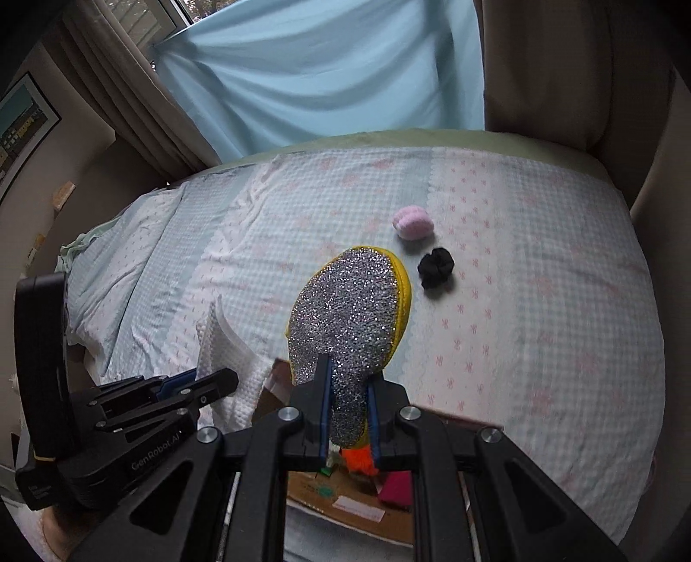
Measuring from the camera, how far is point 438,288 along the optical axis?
0.433m

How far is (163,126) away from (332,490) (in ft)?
4.419

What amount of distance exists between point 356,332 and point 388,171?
22.47 inches

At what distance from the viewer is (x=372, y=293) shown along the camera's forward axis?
125 millimetres

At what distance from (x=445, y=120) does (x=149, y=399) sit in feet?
3.552

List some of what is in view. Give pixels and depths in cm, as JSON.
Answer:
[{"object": "bed", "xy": [539, 276], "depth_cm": 37.4}, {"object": "pink puff", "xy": [414, 221], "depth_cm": 45.0}, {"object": "glitter scrubber", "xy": [350, 311], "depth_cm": 12.6}]

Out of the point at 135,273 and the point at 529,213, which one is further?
the point at 135,273

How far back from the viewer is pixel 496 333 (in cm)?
36.7

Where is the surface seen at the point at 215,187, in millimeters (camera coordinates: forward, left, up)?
(849, 489, 403)

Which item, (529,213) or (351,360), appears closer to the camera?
(351,360)

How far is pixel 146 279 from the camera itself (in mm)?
754

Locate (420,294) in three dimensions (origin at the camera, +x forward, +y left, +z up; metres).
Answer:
(0.439, -0.128, 0.001)

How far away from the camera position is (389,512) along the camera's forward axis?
0.841 feet

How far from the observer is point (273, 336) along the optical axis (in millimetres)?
492

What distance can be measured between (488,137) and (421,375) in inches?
24.91

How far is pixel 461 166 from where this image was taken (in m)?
0.526

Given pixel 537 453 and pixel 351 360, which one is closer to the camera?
pixel 351 360

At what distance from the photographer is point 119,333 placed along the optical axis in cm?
69.1
